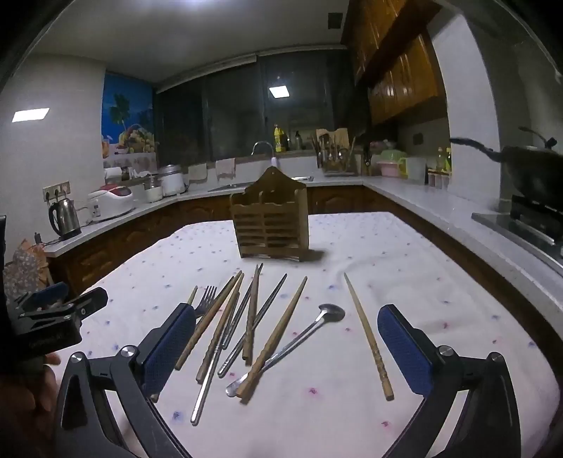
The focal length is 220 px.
[request] depth from camera for the wooden slatted utensil holder @ x=271, y=222
Give it in inches.
[reply] About 16.3 inches.
[request] If I'm looking through this camera, how far away is the point at x=375, y=99 (inches)?
[reply] About 56.8 inches.
[request] What's the range from the camera to the metal fork @ x=206, y=299 (inches)?
[reply] About 12.5 inches.
[request] What depth would a depth sensor at the camera report for the floral cloth @ x=404, y=267 (inches)?
[reply] About 13.3 inches.
[request] Depth-wise, which is further back, the point at x=169, y=286 or the small metal spoon @ x=309, y=327?
[reply] The point at x=169, y=286.
[request] camera to the point at x=289, y=357 distance pls
Give it in inches.
[reply] About 8.0 inches.
[request] Compared to the point at x=298, y=428, how much farther from the lens is the point at x=446, y=340 (inches)?
[reply] About 2.0 inches.
